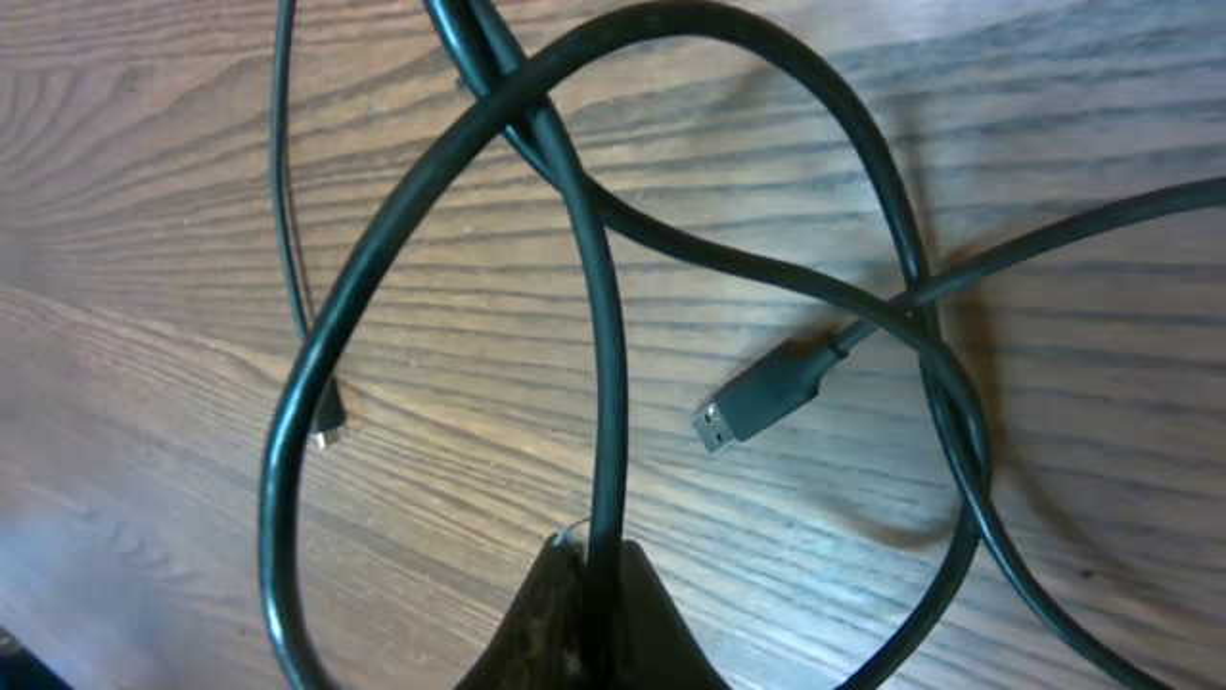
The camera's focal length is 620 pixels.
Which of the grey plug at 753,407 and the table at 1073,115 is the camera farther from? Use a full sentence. Depth comparison of the grey plug at 753,407 and the table at 1073,115: the farther is the grey plug.
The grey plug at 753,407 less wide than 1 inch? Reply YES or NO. YES
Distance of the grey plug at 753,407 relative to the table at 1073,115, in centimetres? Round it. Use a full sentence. The distance of the table at 1073,115 from the grey plug at 753,407 is about 9 centimetres.
